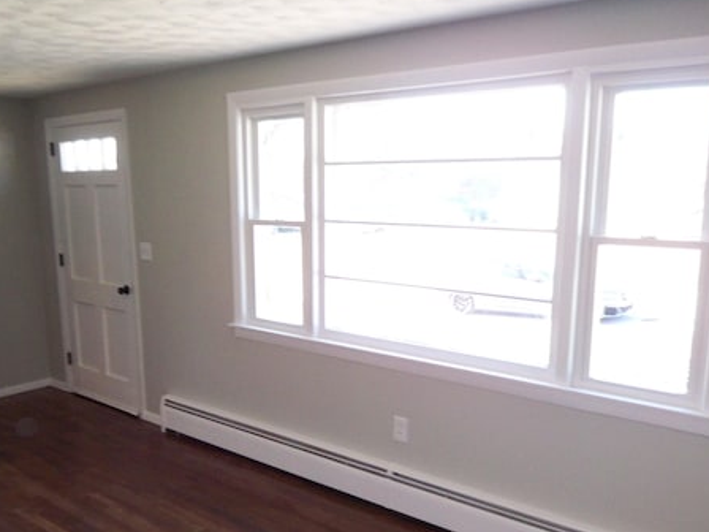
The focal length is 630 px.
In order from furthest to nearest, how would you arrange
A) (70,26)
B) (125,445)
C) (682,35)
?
1. (125,445)
2. (70,26)
3. (682,35)

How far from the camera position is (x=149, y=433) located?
14.0 feet

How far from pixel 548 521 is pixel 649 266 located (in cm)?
117

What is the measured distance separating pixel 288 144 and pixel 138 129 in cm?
128

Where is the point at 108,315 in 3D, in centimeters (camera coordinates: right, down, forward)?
(-189, 38, 472)

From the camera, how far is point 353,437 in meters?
3.39

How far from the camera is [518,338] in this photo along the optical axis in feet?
9.54

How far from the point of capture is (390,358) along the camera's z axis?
126 inches

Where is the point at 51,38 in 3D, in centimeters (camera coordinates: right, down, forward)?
(-144, -108, 300)

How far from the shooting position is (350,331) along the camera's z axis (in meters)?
3.48

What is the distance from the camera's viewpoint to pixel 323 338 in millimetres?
3531

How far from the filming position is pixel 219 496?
10.9 ft

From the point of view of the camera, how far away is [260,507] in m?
3.22

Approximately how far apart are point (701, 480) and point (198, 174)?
3104 millimetres

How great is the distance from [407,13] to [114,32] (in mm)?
1342

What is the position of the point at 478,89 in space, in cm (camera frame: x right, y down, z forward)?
(55, -78, 290)

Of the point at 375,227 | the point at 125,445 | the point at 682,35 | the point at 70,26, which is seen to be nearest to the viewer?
the point at 682,35

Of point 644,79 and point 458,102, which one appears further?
point 458,102

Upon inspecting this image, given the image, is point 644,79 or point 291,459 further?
point 291,459

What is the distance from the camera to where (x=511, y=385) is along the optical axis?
282cm

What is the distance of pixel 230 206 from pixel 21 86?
1916 mm

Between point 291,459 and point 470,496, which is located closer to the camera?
point 470,496

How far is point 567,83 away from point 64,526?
310 cm
